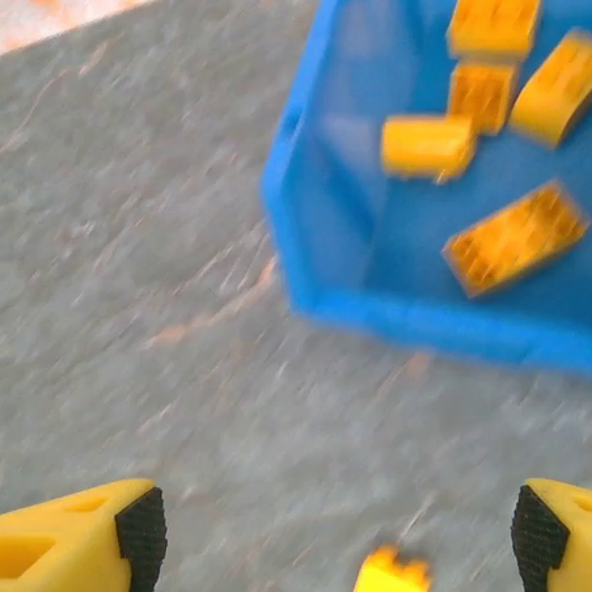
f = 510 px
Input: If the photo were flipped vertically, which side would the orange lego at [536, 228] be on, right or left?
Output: right
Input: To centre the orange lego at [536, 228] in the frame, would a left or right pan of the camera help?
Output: right
